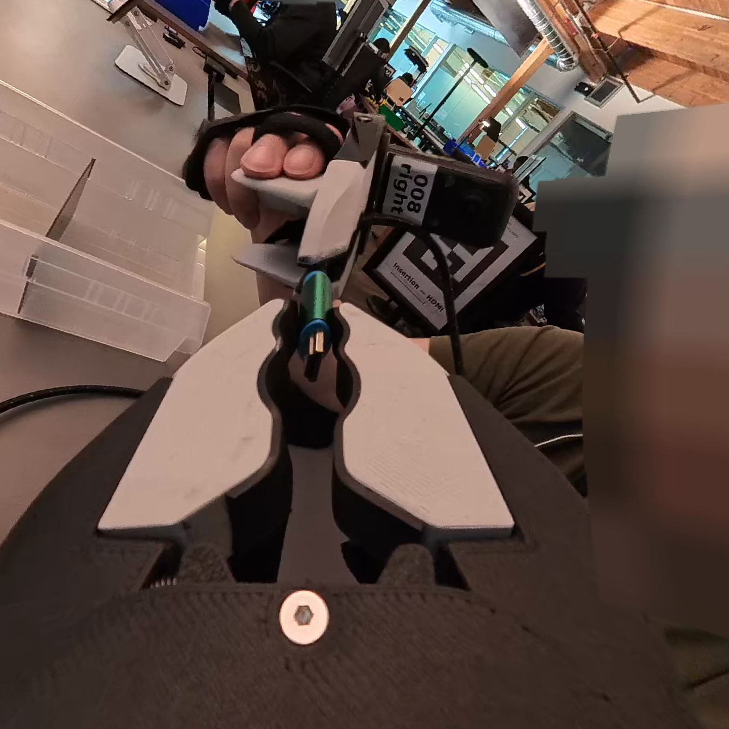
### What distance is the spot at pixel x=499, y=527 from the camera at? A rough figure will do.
0.07m

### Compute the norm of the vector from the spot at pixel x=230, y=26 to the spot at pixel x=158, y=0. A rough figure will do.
0.76m

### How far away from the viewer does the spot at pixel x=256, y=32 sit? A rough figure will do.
1.67m

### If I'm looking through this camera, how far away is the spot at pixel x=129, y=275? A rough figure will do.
0.31m

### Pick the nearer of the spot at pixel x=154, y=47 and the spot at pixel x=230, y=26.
the spot at pixel x=154, y=47

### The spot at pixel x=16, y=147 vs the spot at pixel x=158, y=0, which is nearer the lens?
the spot at pixel x=16, y=147

